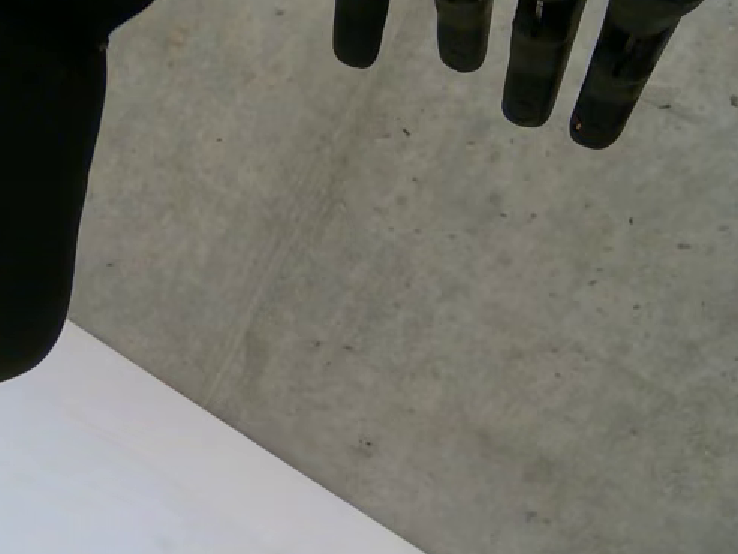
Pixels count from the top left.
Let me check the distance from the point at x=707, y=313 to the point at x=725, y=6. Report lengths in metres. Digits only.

0.313

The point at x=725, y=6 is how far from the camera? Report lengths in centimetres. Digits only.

62.0

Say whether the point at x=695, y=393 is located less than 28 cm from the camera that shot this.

no

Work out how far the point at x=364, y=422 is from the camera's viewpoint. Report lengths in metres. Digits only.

0.712

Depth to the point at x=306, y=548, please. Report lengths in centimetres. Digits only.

57.8

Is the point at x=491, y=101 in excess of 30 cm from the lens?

yes

